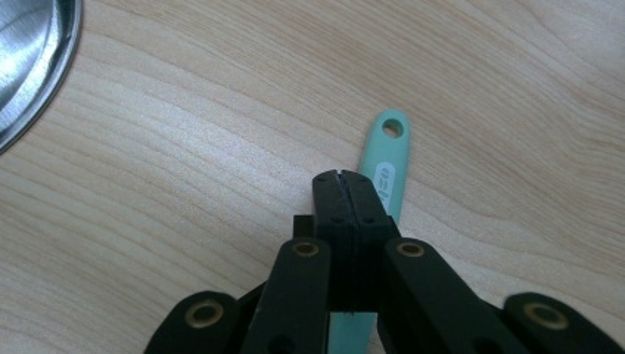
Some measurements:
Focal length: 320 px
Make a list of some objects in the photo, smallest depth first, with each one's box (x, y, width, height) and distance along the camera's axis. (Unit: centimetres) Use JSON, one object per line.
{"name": "teal plastic spatula", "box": [329, 109, 81, 245], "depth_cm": 11.9}
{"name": "round metal plate", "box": [0, 0, 81, 153], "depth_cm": 12.1}

